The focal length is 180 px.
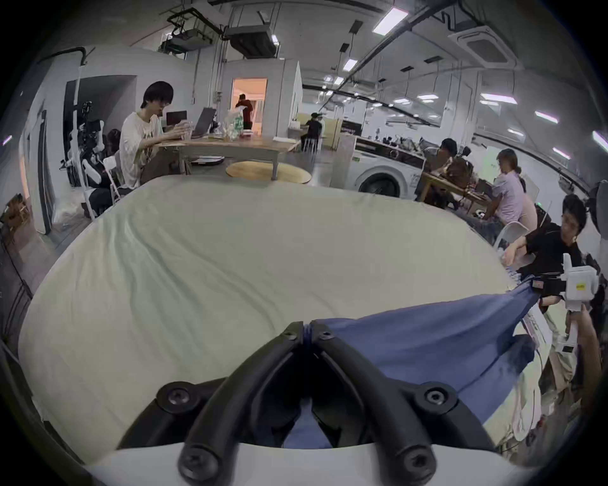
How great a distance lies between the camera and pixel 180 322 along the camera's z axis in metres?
0.23

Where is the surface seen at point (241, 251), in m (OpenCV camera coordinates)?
(-0.142, 0.017, 0.393)

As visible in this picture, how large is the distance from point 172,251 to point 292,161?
13.645 ft

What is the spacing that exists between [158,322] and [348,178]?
1.26 metres

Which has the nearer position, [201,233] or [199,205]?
[201,233]

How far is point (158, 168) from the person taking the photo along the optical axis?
95.8 centimetres

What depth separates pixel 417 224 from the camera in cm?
69.0

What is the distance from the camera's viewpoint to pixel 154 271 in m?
0.29

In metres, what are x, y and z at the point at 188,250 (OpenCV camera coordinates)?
(-0.266, 0.016, 0.360)

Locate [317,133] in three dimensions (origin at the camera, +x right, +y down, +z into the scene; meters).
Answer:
(0.406, -3.414, 4.947)

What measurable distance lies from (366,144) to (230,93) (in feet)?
18.60

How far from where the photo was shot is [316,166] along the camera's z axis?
3.94 meters

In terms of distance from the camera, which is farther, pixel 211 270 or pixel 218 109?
pixel 218 109

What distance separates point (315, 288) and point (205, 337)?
0.21m

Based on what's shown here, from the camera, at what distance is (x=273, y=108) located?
14.882 ft

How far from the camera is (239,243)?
1.360ft

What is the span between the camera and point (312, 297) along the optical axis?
0.32m

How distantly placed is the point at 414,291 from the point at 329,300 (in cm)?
21.3

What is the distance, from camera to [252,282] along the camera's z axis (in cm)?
32.8

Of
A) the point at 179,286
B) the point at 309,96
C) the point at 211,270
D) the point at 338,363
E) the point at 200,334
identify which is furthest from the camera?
the point at 309,96

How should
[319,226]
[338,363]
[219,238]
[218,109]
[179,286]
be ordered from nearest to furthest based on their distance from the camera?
[338,363] → [179,286] → [219,238] → [319,226] → [218,109]

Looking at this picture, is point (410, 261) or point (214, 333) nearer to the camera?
point (214, 333)

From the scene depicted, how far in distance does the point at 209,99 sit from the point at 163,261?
5920 millimetres
